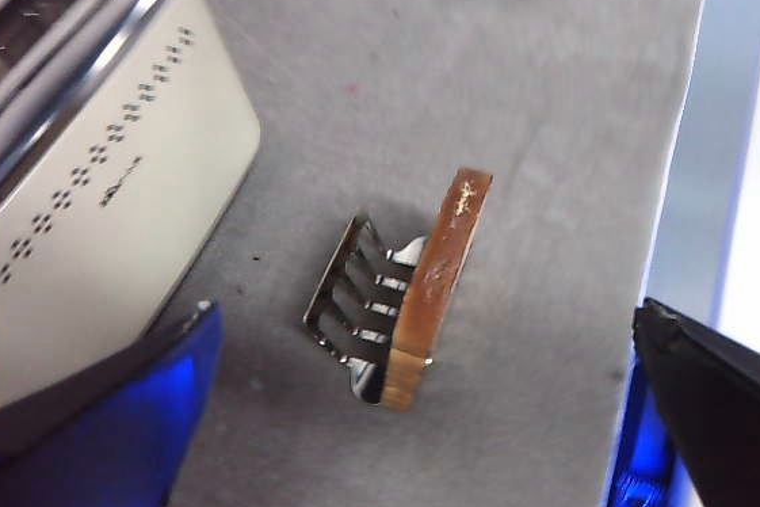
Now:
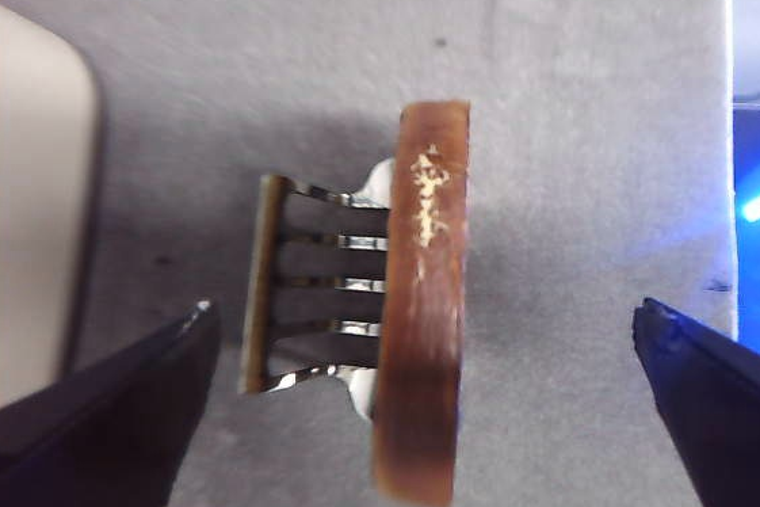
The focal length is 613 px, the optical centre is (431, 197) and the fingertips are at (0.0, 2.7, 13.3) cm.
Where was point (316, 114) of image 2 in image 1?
[386, 199]
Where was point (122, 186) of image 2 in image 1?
[248, 206]
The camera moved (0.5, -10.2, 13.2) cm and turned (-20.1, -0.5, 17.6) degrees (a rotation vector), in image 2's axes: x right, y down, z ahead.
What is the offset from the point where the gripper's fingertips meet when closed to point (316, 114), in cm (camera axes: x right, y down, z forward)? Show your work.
Same point in image 1: (386, 199)
Lens distortion: small
Corrected for the turn = (386, 199) rotated by (20.1, 0.5, -17.6) degrees = (357, -7)
Parallax in y = -7 - 114 = -121 px
Pixels from centre = -7 - 197 = -204 px
Depth = (focal length · move down - pixels from centre · move ahead) / parallax = (613 · (-10.2) - (-204) · 13.2) / (-121) = (-6252.6 - (-2692.8)) / (-121) = -3559.8 / (-121) = 29.4 cm
Right of the camera = (x - centre x) · depth / focal length = (316 - 431) · 29.4 / 613 = -5.5 cm
Down from the camera = (y - centre y) · depth / focal length = (114 - 197) · 29.4 / 613 = -4.0 cm
Offset = (right, down, depth) - fingertips = (-5.5, -4.0, 29.4) - (0.0, 2.7, 13.3) = (-5.5, -6.7, 16.1) cm
Between the fingers? no
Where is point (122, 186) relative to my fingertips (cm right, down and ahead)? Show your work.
Same point in image 1: (248, 206)
Lens distortion: small
Corrected for the turn = (248, 206) rotated by (20.1, 0.5, -17.6) degrees = (224, 45)
Parallax in y = 45 - 186 = -141 px
Pixels from centre = 45 - 197 = -152 px
Depth = (focal length · move down - pixels from centre · move ahead) / parallax = (613 · (-10.2) - (-152) · 13.2) / (-141) = (-6252.6 - (-2006.4)) / (-141) = -4246.2 / (-141) = 30.1 cm
Right of the camera ≈ -15.0 cm
Down from the camera ≈ -0.5 cm
Offset = (right, down, depth) - fingertips = (-15.0, -0.5, 30.1) - (0.0, 2.7, 13.3) = (-15.0, -3.2, 16.8) cm
Between the fingers? no
